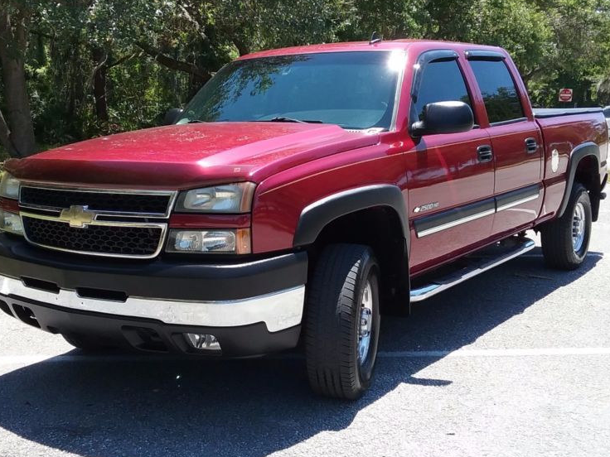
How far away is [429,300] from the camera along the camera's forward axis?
6.00m

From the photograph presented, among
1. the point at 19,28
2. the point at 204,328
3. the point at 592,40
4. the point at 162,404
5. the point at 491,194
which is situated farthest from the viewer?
the point at 592,40

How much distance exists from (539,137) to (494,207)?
1.06 m

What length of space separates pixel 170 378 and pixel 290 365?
0.73 m

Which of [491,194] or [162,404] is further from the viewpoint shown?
[491,194]

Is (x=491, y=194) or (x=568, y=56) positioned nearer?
(x=491, y=194)

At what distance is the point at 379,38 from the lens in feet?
16.4

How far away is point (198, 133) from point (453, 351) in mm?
2149

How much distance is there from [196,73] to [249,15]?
849cm

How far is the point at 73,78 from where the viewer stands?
23.6 metres

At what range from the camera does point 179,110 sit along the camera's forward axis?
5256 mm

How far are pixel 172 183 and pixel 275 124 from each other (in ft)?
3.79

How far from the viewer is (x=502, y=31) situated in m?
26.6

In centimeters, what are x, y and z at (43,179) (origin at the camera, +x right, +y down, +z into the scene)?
(-131, -25, 359)

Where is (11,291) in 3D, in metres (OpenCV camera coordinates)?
(-1.51, 0.33, 3.68)

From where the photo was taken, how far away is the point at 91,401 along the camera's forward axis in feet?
12.8

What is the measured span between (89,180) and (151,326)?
75 cm

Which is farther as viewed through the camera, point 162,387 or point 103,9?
point 103,9

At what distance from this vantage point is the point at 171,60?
65.6 ft

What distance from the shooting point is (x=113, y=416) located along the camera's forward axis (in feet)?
12.1

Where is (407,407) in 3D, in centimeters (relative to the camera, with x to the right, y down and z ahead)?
(54, 94, 379)

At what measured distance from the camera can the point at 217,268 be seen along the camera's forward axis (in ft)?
10.3

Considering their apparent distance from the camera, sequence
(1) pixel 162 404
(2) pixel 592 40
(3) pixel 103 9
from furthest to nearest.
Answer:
(2) pixel 592 40 → (3) pixel 103 9 → (1) pixel 162 404
